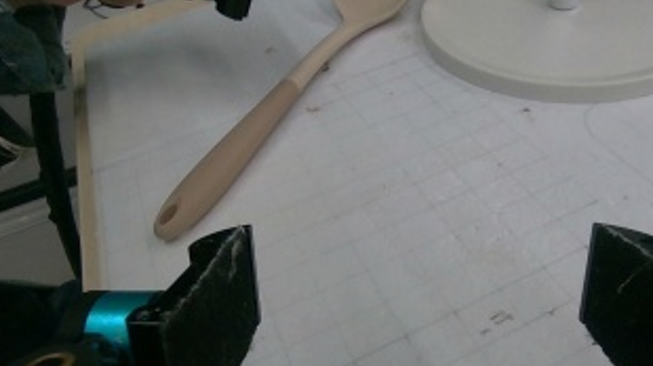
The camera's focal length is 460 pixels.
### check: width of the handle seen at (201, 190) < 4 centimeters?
Yes.

